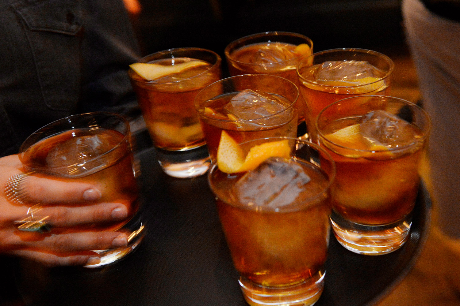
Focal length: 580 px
**Question:** how far away is the rocks glass at [91, 165] from the camera in this shot
In mm, please. Answer in a sentence.
**Answer:** It's 431 millimeters away.

**Question:** farther from camera: the glass rim at [297, 141] than the drink garnish at [162, 69]? (yes/no)
**Answer:** No

**Question:** Checking: how far is the large ice cube at [271, 184] from my camera right now? In mm, please. Tell me briefly.
**Answer:** 373 millimeters.

**Question:** Checking: how far is the cocktail glass at [374, 168] from my camera right now? In mm, please. Tell me briefly.
**Answer:** About 396 millimeters.

**Question:** Please identify which of the spot at [33, 67] and the spot at [414, 126] is nearest the camera. Answer in a sentence.
**Answer:** Pretty sure it's the spot at [414, 126].

**Question:** Could you estimate how far the spot at [119, 173] is from the camera? In mm, please. Tell me briefly.
**Answer:** 451 millimeters.

**Question:** Tell me the distance from the viewpoint to the spot at [20, 115]. In mm, please. Tell me briefly.
**Answer:** Estimated at 677 millimeters.

